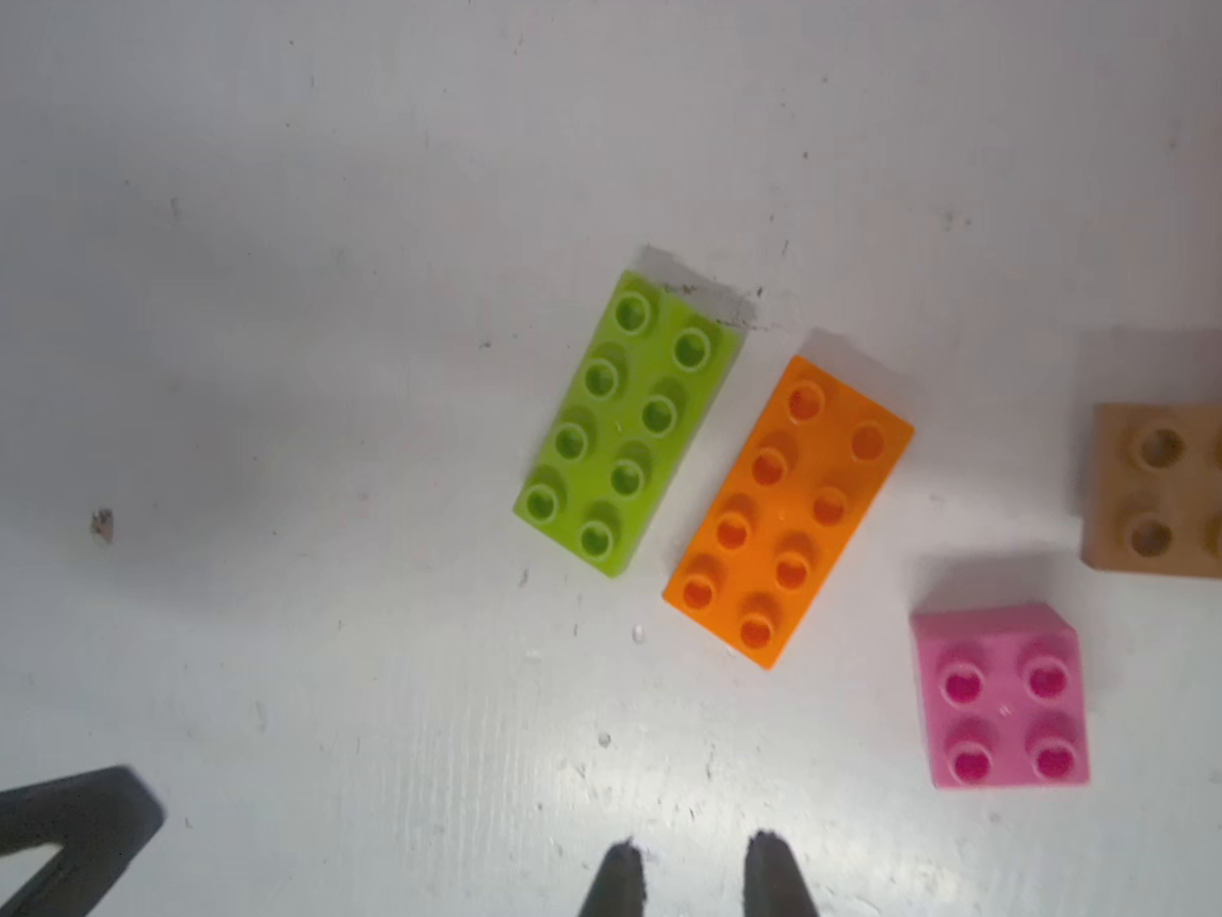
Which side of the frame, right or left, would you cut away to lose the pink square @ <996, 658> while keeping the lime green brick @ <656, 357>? right
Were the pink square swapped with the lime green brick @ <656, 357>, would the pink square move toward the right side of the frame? no
